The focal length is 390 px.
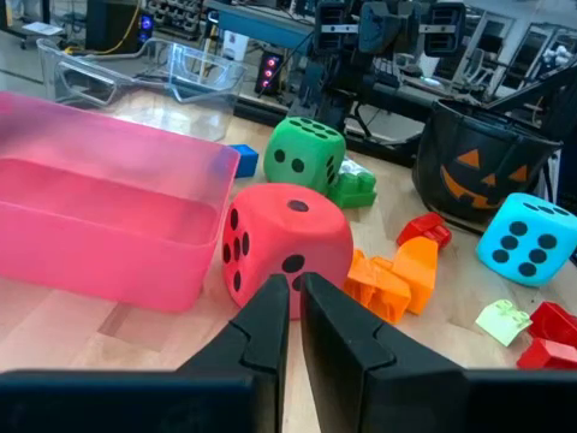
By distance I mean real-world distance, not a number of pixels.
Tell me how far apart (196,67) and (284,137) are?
7.49 inches

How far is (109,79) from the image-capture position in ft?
1.27

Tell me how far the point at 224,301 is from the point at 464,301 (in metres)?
0.24

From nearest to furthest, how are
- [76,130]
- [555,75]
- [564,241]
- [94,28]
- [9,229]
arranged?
[9,229], [76,130], [564,241], [555,75], [94,28]

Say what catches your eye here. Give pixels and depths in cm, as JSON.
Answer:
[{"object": "red die", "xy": [281, 245], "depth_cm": 25.7}]

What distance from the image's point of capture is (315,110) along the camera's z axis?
70.4 cm

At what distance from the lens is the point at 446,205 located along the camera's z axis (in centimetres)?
57.0

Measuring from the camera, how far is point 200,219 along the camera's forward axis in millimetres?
385

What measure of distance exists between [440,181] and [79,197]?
0.46 meters

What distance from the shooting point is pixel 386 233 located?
0.48 m

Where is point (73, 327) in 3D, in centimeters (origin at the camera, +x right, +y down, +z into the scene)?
(-13.8, 7.1, 23.8)

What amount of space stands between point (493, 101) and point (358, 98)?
0.22 m

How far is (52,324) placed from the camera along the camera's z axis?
23.6cm

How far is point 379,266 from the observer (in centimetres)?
35.1

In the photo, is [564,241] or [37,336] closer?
[37,336]

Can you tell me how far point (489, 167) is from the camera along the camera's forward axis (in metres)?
0.53

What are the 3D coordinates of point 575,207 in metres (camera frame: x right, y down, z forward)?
(0.518, -0.016, 0.739)

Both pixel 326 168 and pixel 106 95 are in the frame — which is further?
pixel 326 168
